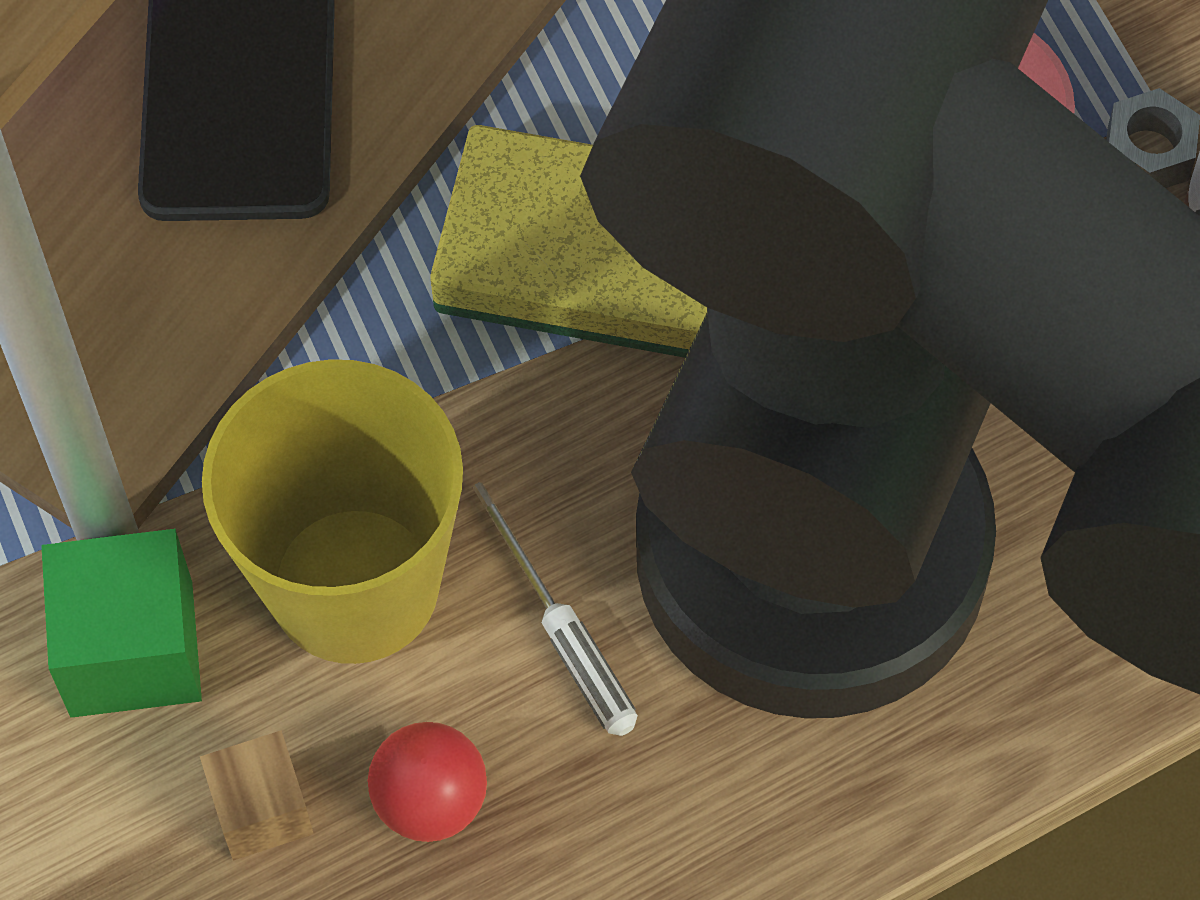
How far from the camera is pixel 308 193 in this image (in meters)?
1.15

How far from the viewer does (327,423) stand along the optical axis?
3.506ft

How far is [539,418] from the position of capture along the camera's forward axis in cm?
113.4

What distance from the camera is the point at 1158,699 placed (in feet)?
3.56

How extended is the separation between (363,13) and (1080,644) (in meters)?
0.36

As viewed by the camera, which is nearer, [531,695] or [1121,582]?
[1121,582]

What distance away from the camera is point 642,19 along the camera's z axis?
120.8 cm

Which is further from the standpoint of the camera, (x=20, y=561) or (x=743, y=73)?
(x=20, y=561)

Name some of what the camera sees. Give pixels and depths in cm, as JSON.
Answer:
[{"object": "cup", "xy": [337, 503], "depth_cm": 110.9}, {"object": "cube", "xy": [256, 795], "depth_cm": 104.3}]

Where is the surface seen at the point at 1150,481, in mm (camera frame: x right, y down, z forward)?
(137, 8, 783)

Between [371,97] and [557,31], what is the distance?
79 millimetres

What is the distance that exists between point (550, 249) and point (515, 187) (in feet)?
0.10

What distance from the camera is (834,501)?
0.94 meters

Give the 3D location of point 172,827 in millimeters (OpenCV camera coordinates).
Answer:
(-145, 128, 1069)

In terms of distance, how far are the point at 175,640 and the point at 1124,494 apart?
0.38m

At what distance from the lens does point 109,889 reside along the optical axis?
1.06m

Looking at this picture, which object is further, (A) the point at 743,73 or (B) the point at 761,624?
(B) the point at 761,624

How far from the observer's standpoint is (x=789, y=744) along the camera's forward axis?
1079 mm
